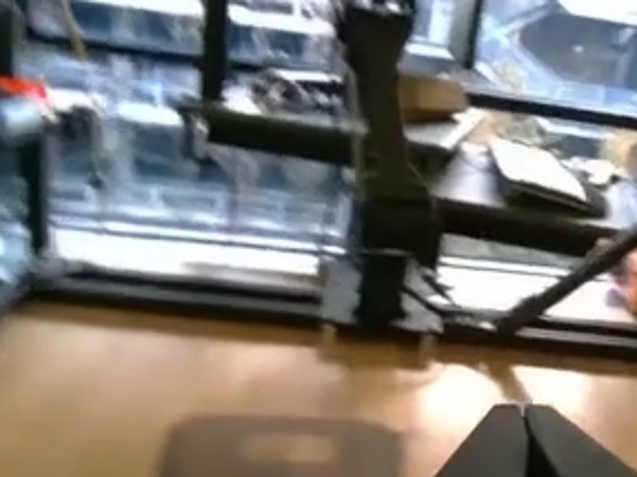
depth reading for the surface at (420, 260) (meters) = 0.78
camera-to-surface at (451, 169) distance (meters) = 1.28
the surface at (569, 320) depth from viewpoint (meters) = 0.82
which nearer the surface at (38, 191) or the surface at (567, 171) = surface at (567, 171)
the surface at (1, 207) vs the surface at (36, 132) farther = surface at (1, 207)
